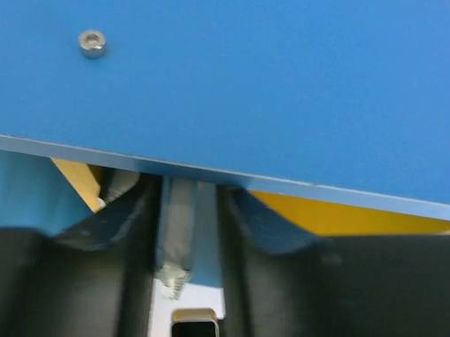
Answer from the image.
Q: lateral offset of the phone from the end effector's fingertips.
Right 0.3 cm
